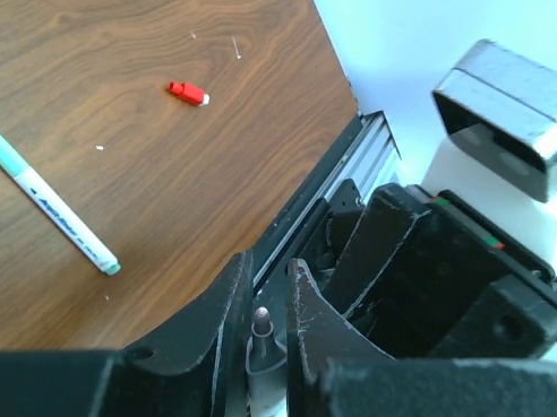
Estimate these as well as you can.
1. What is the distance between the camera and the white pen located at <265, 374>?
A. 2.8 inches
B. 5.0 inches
B
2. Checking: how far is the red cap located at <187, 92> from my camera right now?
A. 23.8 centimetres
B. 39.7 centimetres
B
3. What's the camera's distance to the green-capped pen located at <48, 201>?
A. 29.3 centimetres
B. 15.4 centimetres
A
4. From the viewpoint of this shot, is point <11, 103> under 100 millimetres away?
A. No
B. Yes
A
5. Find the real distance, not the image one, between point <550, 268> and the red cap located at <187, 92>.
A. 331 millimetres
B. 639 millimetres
A
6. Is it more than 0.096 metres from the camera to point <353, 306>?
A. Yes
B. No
A
